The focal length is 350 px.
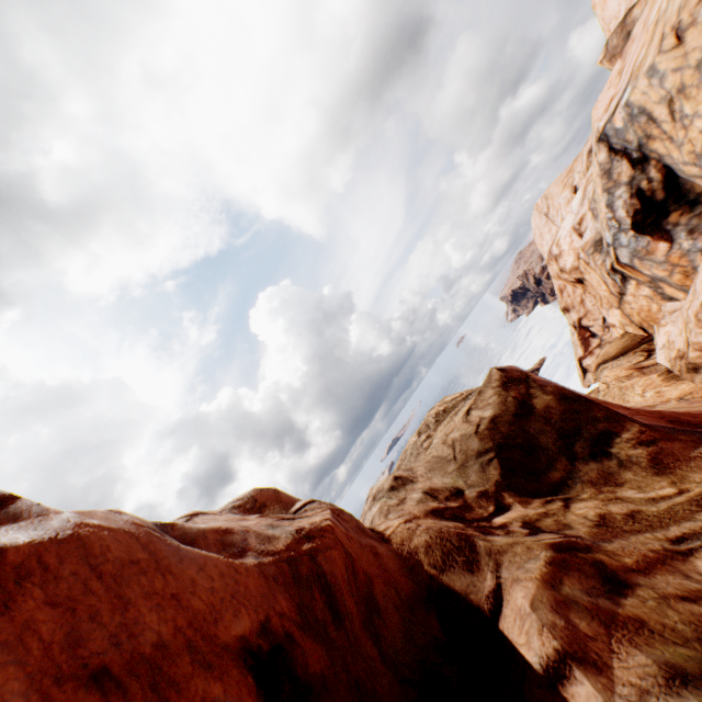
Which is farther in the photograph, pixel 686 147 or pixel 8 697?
pixel 686 147

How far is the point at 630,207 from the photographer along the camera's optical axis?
67.3 feet

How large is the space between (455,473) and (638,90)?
66.4 ft

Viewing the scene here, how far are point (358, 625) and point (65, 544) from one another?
11.9 ft

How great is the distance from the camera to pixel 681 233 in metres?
18.2

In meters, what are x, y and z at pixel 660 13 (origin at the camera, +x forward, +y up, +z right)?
(16.23, 15.60, 14.33)

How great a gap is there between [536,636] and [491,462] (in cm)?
548

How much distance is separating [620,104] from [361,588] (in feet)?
82.4

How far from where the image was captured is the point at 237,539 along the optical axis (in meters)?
5.75

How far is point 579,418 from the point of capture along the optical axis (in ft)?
27.9

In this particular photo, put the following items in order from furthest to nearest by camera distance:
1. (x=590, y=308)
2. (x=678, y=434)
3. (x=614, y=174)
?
(x=590, y=308) > (x=614, y=174) > (x=678, y=434)

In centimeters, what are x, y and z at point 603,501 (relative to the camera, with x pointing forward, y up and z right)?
(685, -294, 494)

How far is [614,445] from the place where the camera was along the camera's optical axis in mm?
7656

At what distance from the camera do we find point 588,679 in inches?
132

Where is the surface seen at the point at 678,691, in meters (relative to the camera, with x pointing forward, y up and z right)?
(2.97, -2.88, 2.77)

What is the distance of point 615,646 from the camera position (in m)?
3.65

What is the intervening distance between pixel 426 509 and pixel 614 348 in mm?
28765

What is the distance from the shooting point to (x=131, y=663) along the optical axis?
2.73 metres

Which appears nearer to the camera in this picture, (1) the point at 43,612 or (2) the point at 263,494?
(1) the point at 43,612

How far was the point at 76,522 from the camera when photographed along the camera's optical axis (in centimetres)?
376

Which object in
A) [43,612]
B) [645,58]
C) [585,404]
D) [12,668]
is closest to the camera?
[12,668]

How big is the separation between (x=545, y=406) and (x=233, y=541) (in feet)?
26.3
